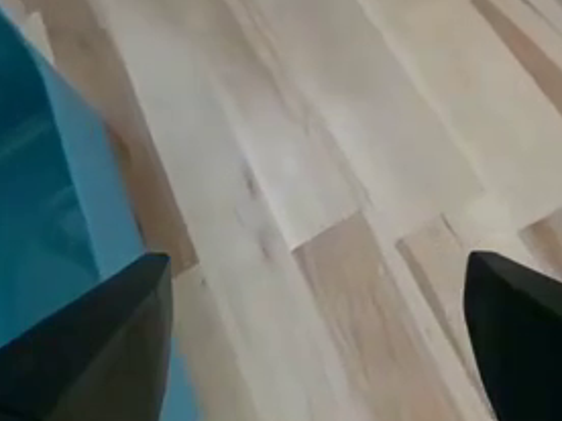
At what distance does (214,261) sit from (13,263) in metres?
0.13

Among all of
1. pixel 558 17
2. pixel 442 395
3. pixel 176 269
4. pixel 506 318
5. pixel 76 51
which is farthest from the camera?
pixel 76 51

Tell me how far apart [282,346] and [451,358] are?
73 mm

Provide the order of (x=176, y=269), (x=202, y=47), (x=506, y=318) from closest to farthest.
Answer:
(x=506, y=318) → (x=176, y=269) → (x=202, y=47)

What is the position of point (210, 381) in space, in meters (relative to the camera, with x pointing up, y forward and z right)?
(-0.078, 0.309, -0.032)

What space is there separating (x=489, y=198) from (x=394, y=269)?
5.1 centimetres

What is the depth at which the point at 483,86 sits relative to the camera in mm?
304

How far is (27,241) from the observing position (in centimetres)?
37.3

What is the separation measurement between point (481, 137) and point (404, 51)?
6.1cm

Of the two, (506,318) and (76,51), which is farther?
(76,51)

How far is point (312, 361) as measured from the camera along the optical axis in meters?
0.29

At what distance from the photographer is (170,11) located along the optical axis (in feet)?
1.29

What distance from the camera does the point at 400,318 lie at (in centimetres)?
28.5

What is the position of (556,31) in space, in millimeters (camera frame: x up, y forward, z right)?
(82, 299, 125)

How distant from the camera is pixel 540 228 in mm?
275

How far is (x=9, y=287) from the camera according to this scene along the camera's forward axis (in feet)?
1.20

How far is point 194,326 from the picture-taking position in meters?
0.32

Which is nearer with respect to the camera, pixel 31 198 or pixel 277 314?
pixel 277 314

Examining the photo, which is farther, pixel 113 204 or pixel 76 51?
pixel 76 51

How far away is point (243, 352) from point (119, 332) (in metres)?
0.23

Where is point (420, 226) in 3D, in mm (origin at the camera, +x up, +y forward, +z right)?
(-7, 295, 61)

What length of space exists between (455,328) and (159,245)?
15.2 cm

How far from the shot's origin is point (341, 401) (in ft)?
0.93
